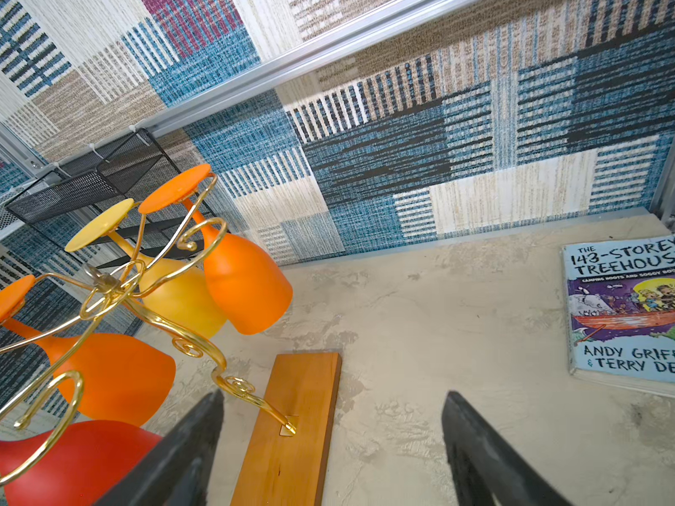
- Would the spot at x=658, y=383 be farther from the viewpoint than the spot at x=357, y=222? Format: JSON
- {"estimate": false}
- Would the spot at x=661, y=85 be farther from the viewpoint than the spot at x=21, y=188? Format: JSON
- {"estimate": false}
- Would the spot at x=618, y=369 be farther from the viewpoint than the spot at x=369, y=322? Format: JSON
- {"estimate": false}
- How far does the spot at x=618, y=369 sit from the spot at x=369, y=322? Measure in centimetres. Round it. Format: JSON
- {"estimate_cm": 32}
